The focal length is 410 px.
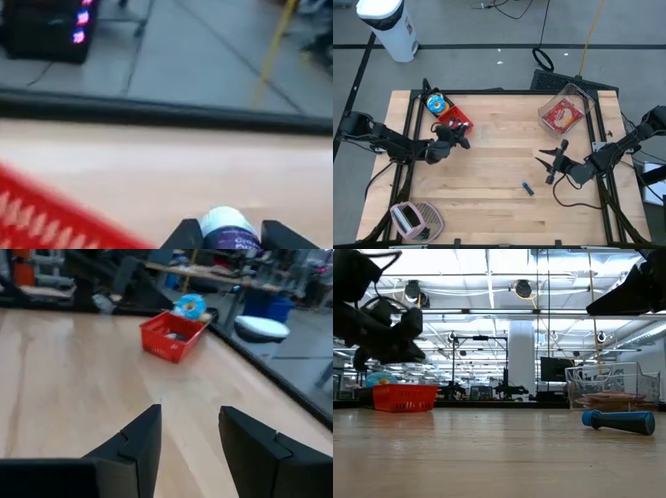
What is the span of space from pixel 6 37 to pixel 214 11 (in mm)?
2969

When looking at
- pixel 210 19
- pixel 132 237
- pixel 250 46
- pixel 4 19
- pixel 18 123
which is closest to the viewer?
pixel 132 237

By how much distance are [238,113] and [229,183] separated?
0.115 metres

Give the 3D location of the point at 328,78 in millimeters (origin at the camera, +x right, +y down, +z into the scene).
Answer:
(1701, -474, 4253)

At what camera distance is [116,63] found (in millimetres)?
2792

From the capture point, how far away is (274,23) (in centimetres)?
529.1

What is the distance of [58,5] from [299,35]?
12.019 ft

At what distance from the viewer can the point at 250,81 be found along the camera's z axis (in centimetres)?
338.2

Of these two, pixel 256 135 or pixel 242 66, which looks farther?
pixel 242 66

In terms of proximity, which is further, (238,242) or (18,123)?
(18,123)

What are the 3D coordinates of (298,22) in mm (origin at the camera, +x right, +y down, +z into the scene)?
(1803, -1389, 5632)

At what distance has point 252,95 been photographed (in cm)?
311.8

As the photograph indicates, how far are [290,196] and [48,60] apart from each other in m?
2.354

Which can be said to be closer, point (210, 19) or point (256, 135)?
point (256, 135)

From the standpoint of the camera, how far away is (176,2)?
183.31 inches

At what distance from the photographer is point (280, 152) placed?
17.07 inches

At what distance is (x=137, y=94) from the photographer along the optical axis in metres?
2.476

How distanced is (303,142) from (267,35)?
4638mm

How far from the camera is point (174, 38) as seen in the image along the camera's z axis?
364.6 cm

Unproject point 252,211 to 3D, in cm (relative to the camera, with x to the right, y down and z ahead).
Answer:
(7.0, 7.1, 32.5)

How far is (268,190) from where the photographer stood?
36.2 centimetres

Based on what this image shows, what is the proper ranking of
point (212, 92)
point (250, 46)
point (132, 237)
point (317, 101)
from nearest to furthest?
point (132, 237), point (212, 92), point (317, 101), point (250, 46)
